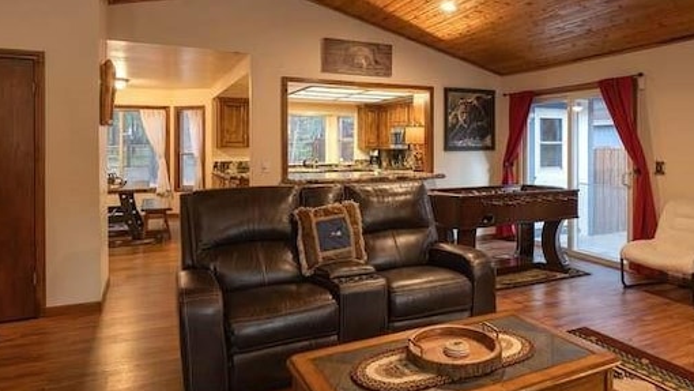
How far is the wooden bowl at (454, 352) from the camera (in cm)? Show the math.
Edge pixels: (406, 356), (502, 350)
Actual size ≈ 38.9 cm
Size in the image = √((502 - 406)² + (356 - 350)²) = 96 px
Focal length ≈ 500 px
Depth = focal length · actual size / size in the image = 500 · 38.9 / 96 = 202.6 cm
